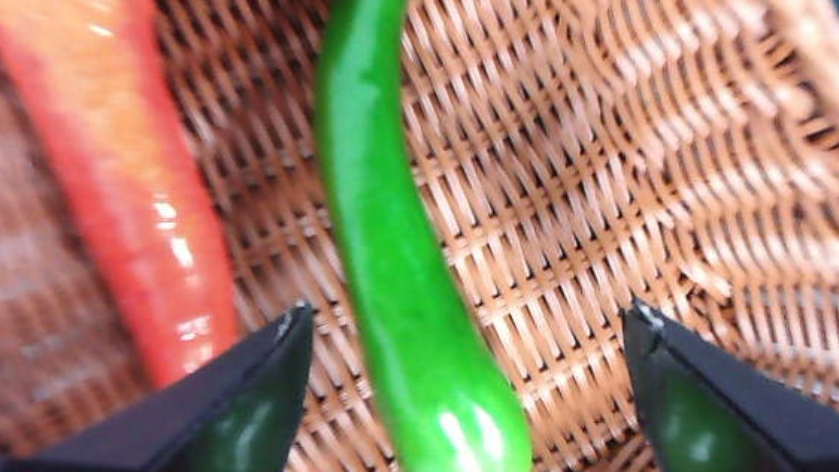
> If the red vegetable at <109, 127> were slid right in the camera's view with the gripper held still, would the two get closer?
Yes
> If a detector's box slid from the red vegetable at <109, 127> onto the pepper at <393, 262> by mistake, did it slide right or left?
Right
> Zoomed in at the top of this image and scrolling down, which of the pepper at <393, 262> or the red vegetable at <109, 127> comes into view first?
The red vegetable
